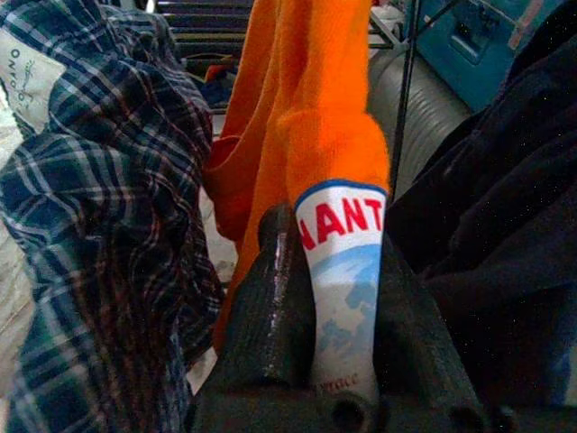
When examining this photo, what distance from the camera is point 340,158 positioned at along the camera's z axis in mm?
65

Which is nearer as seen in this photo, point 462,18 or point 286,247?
point 286,247

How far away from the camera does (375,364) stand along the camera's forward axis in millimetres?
60

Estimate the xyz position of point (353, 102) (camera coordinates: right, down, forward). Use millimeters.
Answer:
(13, -22, 74)

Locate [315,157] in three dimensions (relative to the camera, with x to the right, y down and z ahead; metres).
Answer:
(0.005, -0.010, 0.067)

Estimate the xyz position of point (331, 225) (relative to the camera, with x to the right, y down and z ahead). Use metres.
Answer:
(0.007, 0.002, 0.062)

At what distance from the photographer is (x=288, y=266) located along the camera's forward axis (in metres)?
0.063

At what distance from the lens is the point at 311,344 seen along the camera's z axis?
61 millimetres

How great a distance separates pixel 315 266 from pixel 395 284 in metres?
0.014

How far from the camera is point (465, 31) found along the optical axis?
0.711 m

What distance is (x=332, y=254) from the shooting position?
0.202 feet

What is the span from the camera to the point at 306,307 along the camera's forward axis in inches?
2.39

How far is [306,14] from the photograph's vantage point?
8.5 cm

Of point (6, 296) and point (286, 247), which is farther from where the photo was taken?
point (6, 296)

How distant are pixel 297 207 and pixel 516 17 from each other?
720mm

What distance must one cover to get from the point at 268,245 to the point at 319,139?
22 millimetres

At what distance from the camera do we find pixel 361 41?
0.080 meters

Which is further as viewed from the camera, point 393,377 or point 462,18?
point 462,18
